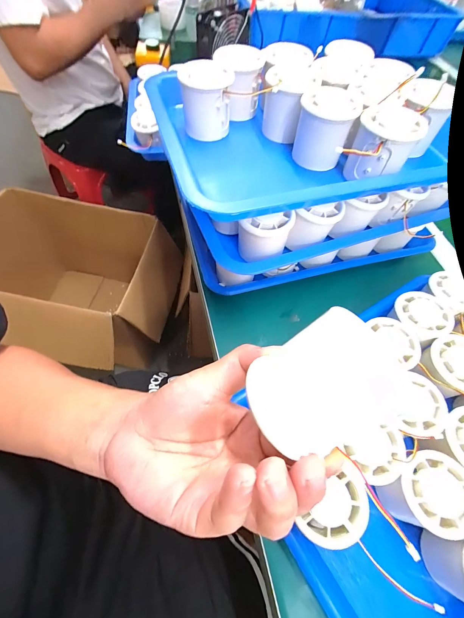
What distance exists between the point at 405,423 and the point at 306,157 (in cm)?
27.6

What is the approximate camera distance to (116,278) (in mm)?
1235

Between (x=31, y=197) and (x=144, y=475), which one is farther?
(x=31, y=197)

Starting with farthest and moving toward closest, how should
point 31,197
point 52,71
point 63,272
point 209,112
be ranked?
point 63,272, point 31,197, point 52,71, point 209,112

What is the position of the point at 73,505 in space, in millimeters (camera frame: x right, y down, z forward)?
(-174, 216, 309)

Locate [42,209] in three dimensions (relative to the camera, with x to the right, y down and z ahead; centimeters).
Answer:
(-58.9, -31.0, 87.7)

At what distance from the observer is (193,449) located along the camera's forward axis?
177 millimetres

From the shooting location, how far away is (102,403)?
212 mm

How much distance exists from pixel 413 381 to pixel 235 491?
0.738 ft

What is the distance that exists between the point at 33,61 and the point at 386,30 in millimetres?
904

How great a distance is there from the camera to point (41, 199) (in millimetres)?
866

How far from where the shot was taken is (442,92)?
292 millimetres

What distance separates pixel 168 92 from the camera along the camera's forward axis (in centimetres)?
35.0

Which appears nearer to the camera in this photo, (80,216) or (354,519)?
(354,519)

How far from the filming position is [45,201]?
2.856ft

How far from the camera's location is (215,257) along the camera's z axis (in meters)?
0.281

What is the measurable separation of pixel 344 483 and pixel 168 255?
2.386 feet

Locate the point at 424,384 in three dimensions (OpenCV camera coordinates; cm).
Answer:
(17.9, 7.1, 26.2)

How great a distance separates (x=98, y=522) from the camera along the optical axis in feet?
1.070

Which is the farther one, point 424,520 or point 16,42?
point 16,42

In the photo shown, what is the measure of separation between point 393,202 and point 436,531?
1.001 feet

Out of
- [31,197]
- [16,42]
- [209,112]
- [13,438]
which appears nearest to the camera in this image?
[13,438]

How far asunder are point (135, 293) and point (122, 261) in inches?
16.50
